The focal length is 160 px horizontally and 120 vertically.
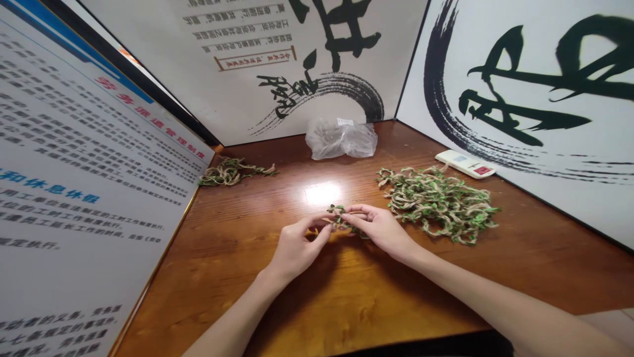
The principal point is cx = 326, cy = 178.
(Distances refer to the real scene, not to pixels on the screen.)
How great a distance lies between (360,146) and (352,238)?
1.048 ft

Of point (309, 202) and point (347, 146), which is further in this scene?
point (347, 146)

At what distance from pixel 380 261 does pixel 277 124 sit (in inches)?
23.64

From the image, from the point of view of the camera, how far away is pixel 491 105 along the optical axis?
0.327 metres

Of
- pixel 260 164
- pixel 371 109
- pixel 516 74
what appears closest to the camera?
pixel 516 74

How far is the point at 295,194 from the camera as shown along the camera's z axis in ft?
1.279

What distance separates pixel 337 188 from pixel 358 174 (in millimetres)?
80

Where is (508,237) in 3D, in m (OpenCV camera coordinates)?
(0.324, 0.140, 0.277)

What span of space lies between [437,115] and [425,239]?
0.447 m

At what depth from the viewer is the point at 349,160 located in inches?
18.19

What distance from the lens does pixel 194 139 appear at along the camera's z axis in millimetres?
507

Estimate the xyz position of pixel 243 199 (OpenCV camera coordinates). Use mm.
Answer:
(-210, 74, 399)

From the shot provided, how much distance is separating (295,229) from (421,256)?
171 mm

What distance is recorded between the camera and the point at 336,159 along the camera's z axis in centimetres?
47.3

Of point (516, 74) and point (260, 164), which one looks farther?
point (260, 164)

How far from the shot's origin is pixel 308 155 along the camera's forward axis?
502 mm

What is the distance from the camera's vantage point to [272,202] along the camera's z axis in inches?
15.07

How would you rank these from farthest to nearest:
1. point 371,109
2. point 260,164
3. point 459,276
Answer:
point 371,109 > point 260,164 > point 459,276

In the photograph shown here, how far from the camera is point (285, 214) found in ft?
1.156

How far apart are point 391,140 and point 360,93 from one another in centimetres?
23.0

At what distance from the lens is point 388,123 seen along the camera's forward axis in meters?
0.611

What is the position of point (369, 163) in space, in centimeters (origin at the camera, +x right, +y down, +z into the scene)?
(12.5, -5.7, 44.6)

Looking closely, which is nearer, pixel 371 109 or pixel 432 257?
pixel 432 257
